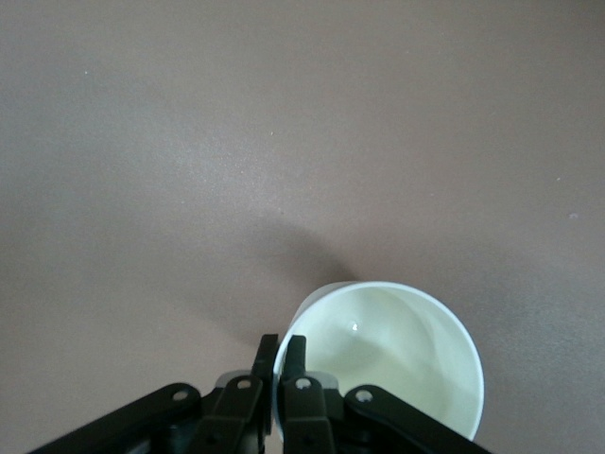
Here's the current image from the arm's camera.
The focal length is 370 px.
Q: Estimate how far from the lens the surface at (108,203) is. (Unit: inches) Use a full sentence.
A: The surface at (108,203) appears at a camera distance of 8.8 inches.
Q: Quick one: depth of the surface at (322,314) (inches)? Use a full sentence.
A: Judging by eye, the surface at (322,314) is 8.2 inches from the camera.
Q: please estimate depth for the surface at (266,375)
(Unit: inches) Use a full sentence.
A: Along the camera's viewing axis, the surface at (266,375) is 5.1 inches out.
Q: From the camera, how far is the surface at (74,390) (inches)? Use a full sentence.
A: The surface at (74,390) sits 8.8 inches from the camera.
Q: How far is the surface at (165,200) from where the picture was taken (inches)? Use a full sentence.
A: From where the picture was taken, the surface at (165,200) is about 8.7 inches away.
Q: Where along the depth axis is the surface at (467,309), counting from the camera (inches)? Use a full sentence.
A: The surface at (467,309) sits 8.1 inches from the camera.
